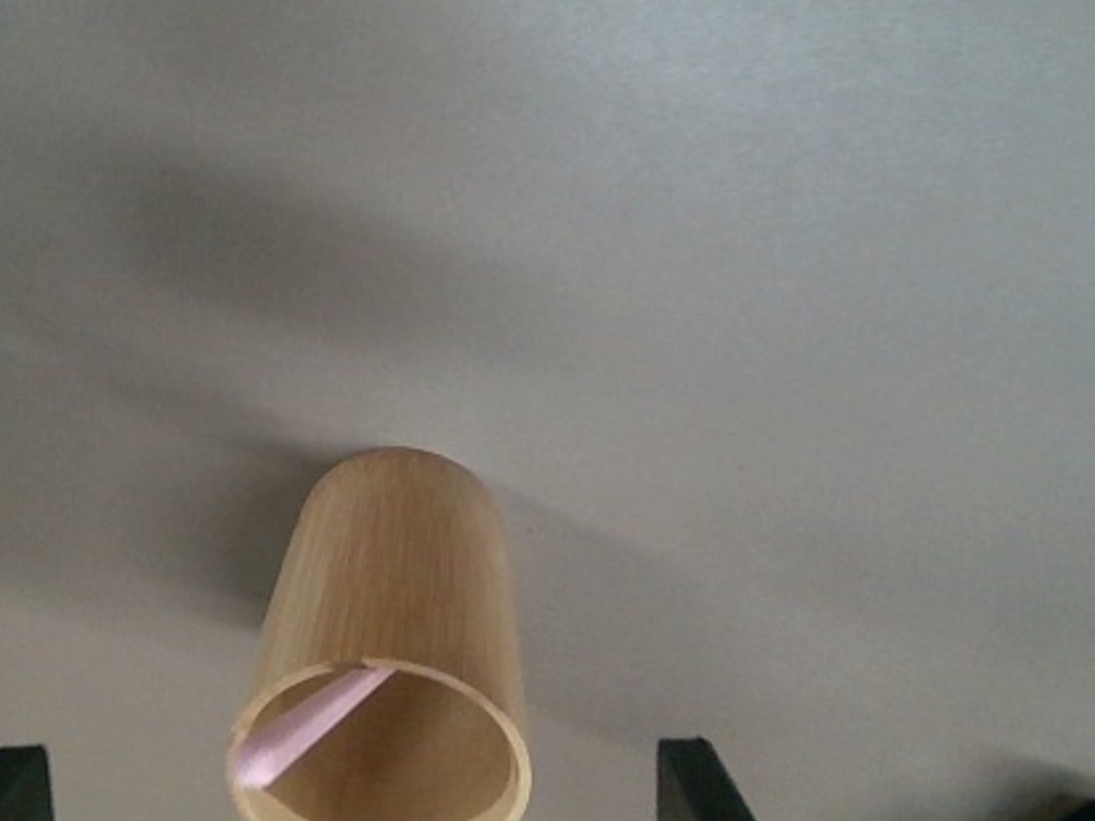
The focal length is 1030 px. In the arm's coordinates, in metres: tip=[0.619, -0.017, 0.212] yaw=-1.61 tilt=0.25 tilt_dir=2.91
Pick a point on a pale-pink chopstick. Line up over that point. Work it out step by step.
Pale-pink chopstick: pixel (298, 729)
Going straight down, the gripper lands at: (417, 341)
Gap right in the picture ≈ -0.030 m
Gap up in the picture ≈ -0.078 m
Picture right, in the arm's axes = (cos(yaw), sin(yaw)) = (cos(-1.61), sin(-1.61)) = (-0.039, -0.999)
Picture up, in the arm's axes = (-sin(yaw), cos(yaw)) = (0.999, -0.039)
Move = gap right · picture right + gap up · picture up = -0.030 · (-0.039, -0.999) + (-0.078) · (0.999, -0.039) = (-0.077, 0.033) m
Target = tip + move = (0.619, -0.017) + (-0.077, 0.033) = (0.542, 0.016) m
Distance to move = √((-0.077)² + 0.033²) = 0.084 m
Lined up before moving (within 0.02 m)? 0.084 ≥ 0.02, so no
